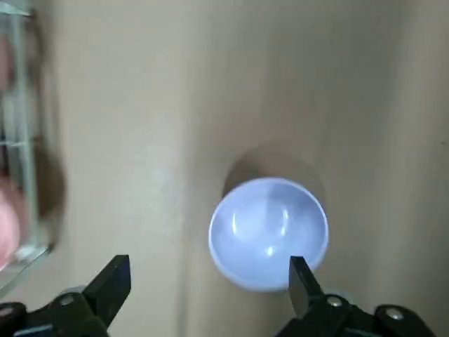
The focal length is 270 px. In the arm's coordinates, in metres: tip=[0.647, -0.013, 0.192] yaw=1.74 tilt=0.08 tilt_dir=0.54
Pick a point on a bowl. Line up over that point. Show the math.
Bowl: pixel (269, 221)
Where the gripper would land: (217, 181)
Offset right in the image ≈ 0.067 m
Offset up in the image ≈ -0.053 m
Image right, in the arm's axes = (cos(yaw), sin(yaw)) = (cos(1.74), sin(1.74)) = (-0.168, 0.986)
Image up, in the arm's axes = (-sin(yaw), cos(yaw)) = (-0.986, -0.168)
Move = offset right · image right + offset up · image up = 0.067 · (-0.168, 0.986) + (-0.053) · (-0.986, -0.168) = (0.041, 0.075) m
Target = tip + move = (0.647, -0.013) + (0.041, 0.075) = (0.688, 0.062) m
Length of the move = √(0.041² + 0.075²) = 0.085 m
Lined up already (within 0.02 m)? 0.085 ≥ 0.02, so no
